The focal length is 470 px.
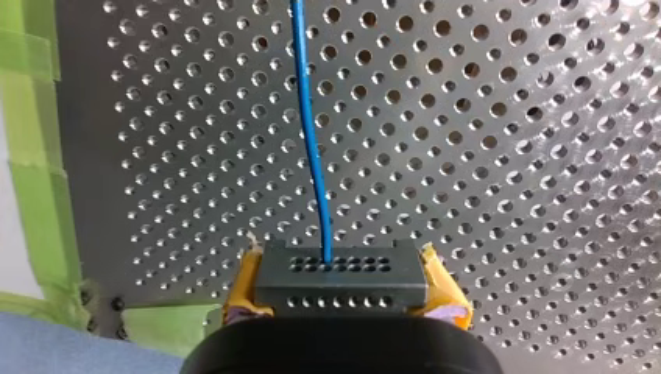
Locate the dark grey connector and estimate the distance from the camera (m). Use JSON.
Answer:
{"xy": [343, 270], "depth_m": 0.117}

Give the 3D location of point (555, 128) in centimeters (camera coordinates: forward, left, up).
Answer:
(27.1, -12.8, 4.1)

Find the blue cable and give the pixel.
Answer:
[311, 133]

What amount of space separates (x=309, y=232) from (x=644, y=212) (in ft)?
0.693

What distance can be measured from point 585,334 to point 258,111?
275 millimetres

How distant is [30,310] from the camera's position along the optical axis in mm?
413

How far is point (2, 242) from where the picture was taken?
0.375m

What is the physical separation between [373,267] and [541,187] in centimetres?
20.9

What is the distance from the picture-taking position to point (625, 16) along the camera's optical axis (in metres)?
0.240

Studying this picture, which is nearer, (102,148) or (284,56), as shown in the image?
(284,56)

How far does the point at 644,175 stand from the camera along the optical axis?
277 mm

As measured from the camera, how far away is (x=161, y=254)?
354 millimetres

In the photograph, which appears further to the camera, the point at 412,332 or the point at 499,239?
the point at 499,239

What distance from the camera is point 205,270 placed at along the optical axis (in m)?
0.355

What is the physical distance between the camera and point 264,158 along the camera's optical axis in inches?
11.99

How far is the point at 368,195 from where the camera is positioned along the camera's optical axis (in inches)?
12.09

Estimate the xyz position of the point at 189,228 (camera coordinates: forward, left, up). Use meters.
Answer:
(0.338, 0.103, -0.020)

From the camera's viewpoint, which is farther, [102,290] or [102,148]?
[102,290]

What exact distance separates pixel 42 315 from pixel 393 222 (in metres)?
0.322
